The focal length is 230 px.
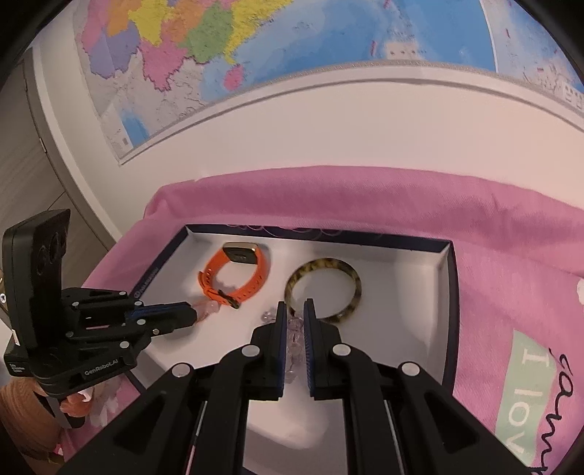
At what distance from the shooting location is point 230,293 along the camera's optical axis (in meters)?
0.186

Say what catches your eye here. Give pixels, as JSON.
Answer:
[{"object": "clear bead bracelet", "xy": [294, 334]}, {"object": "door", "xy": [22, 164]}]

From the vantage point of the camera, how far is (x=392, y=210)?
0.218 metres

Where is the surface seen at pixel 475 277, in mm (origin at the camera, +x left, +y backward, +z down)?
(-145, -135, 20)

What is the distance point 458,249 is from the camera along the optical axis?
153mm

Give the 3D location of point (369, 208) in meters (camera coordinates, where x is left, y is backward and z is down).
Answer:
(-0.083, -0.230, -0.049)

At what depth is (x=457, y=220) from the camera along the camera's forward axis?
7.22 inches

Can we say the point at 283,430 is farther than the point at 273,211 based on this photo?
No

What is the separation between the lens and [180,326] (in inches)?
6.34

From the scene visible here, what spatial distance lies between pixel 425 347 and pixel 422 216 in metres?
0.137

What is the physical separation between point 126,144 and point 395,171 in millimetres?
579

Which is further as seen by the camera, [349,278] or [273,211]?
[273,211]

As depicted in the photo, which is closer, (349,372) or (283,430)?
(349,372)

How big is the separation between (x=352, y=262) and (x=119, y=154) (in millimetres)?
654

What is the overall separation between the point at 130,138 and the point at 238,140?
337 mm

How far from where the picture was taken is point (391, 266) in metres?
0.173

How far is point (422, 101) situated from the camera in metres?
0.145

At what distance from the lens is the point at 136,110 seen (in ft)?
0.963
